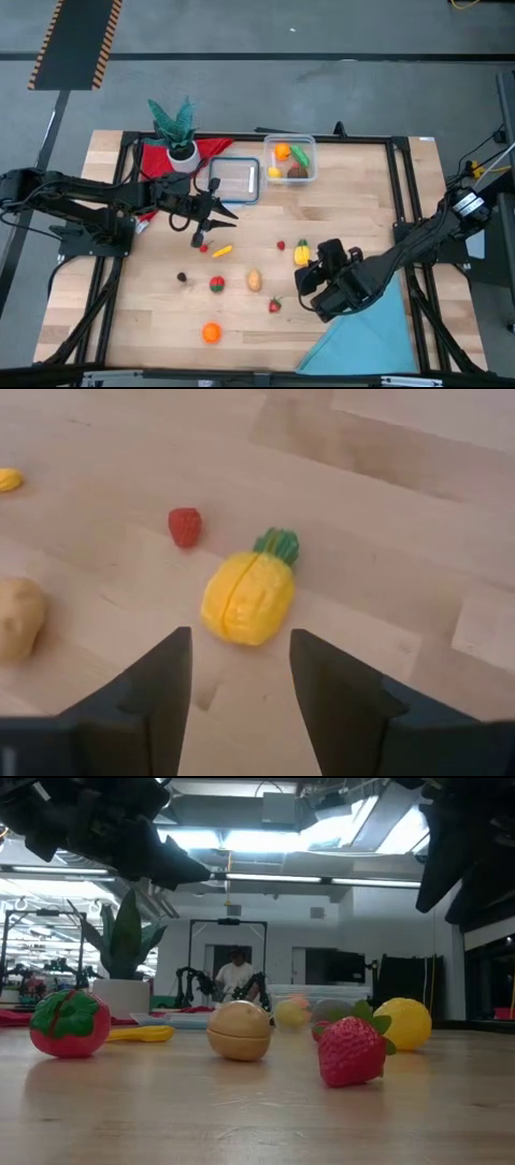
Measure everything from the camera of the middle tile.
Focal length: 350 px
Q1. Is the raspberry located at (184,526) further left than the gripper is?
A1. yep

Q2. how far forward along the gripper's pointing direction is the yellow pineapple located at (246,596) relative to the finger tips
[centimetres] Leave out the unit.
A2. 7.6

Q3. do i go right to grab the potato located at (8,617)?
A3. nope

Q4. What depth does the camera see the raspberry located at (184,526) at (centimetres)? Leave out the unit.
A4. 23.5

